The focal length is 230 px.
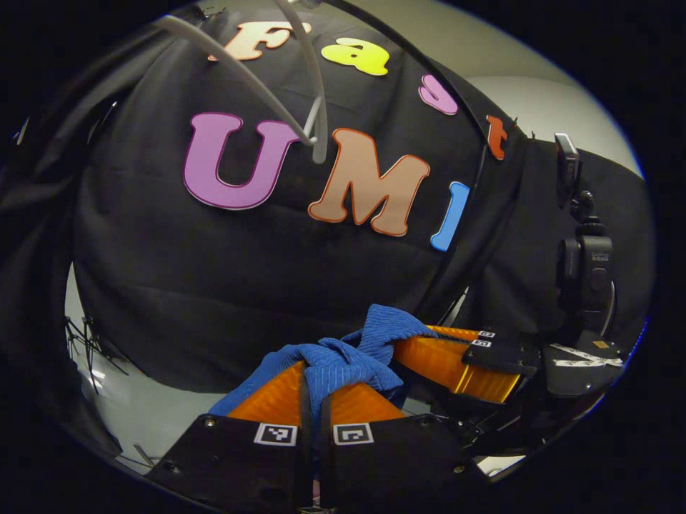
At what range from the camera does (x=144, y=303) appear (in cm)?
48.9

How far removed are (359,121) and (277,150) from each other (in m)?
0.236

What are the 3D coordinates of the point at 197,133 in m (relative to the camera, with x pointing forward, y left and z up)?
(0.413, 0.357, 0.366)

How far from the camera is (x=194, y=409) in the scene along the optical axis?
57.5cm

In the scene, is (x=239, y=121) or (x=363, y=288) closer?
(x=239, y=121)

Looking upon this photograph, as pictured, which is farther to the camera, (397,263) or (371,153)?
(397,263)

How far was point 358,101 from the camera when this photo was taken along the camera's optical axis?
49.1 centimetres

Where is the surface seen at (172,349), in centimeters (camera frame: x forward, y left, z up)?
(56.8, 58.1, -36.9)

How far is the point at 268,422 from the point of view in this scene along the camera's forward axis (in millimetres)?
67

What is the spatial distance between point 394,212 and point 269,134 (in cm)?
40.9

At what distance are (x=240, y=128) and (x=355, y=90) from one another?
34.0 centimetres

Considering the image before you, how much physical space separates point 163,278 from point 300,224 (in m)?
0.433

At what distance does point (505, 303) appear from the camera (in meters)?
0.790

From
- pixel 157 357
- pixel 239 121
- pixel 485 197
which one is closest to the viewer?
pixel 239 121

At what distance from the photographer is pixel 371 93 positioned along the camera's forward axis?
0.491 metres

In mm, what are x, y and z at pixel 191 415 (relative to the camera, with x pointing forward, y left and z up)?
(541, 576, -729)

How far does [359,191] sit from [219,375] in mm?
890

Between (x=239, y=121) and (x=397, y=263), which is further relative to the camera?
(x=397, y=263)

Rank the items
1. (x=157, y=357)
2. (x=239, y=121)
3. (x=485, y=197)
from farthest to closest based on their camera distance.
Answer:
1. (x=485, y=197)
2. (x=157, y=357)
3. (x=239, y=121)

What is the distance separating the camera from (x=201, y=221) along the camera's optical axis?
49.7 cm

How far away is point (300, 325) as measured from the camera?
2.308 feet

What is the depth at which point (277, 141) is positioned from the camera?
47.9cm

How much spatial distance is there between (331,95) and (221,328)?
0.842m
